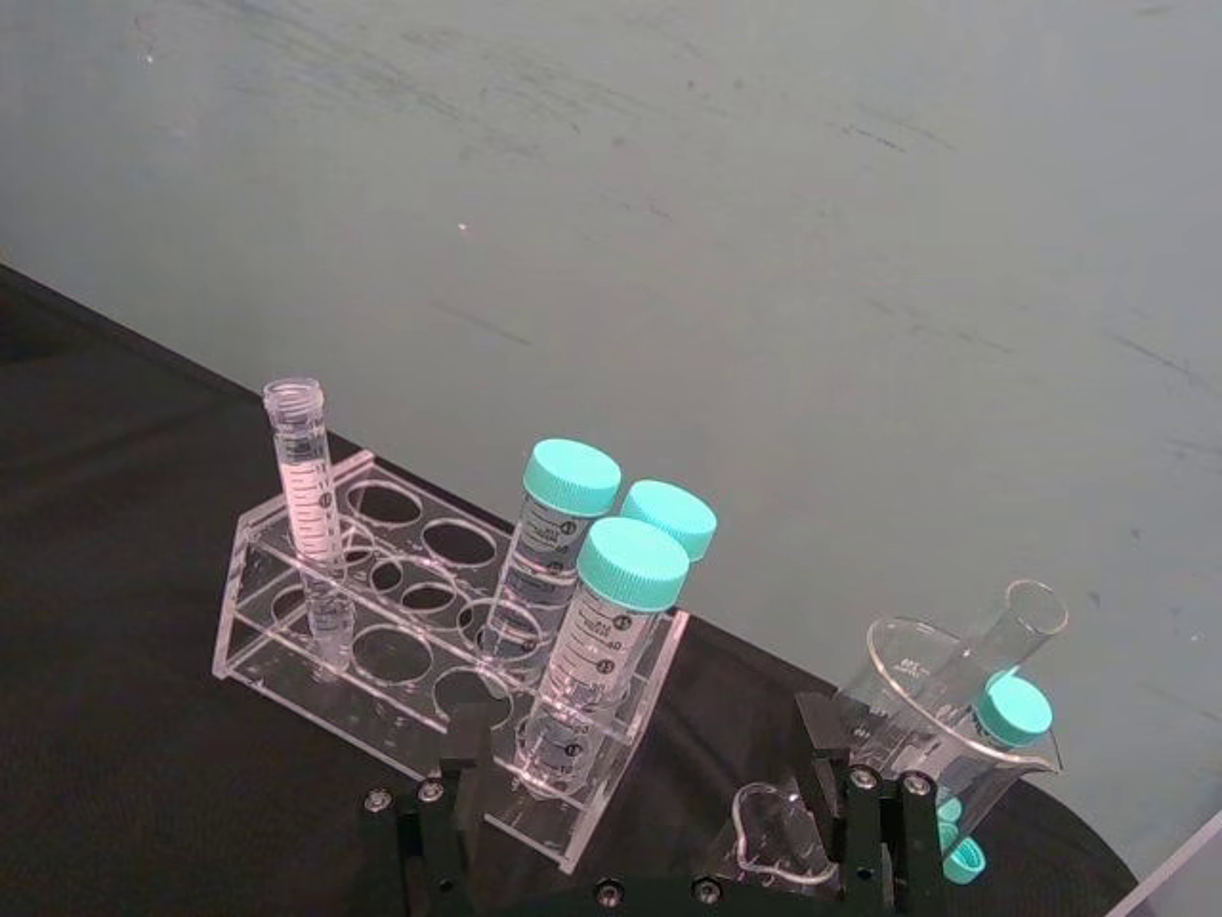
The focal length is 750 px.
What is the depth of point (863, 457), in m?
0.722
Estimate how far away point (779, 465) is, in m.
0.752
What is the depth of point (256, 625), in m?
0.270
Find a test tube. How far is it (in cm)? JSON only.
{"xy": [291, 400], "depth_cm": 24.0}
